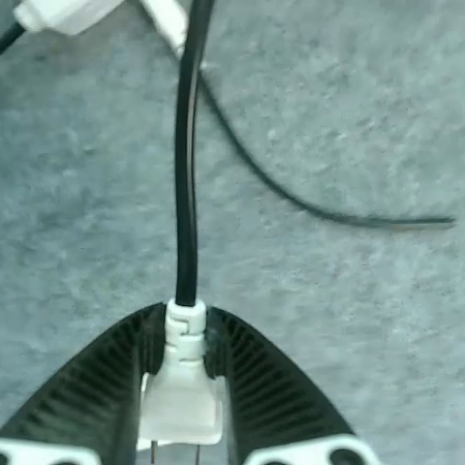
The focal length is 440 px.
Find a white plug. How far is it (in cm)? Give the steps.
Location: (181, 399)
Endpoints: (180, 443), (188, 307)
Size in pixels = sqrt((188 - 180)**2 + (443 - 307)**2) = 136 px
Physical size ~ 3.6 cm
Depth = focal length * physical size / size in pixels = 440 * 3.6 / 136 = 11.6 cm
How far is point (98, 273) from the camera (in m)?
0.197
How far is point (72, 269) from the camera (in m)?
0.198
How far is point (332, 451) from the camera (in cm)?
7.6
